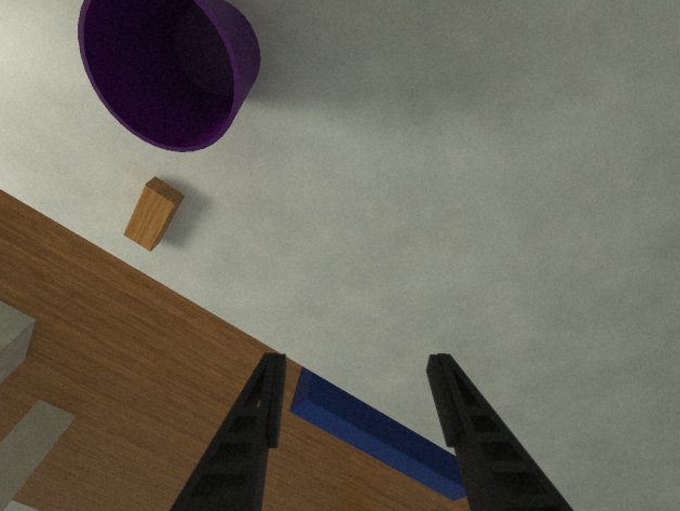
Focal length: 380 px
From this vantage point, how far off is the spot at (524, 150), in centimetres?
That's 27.6 cm.

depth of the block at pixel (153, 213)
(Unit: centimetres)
Close to 34.0 cm.

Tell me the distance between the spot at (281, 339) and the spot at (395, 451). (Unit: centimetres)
115.7 cm or so.

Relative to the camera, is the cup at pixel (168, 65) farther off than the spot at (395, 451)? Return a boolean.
false

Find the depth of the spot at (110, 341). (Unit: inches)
Approximately 64.1 in.

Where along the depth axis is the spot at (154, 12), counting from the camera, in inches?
Somewhere near 9.2 in.

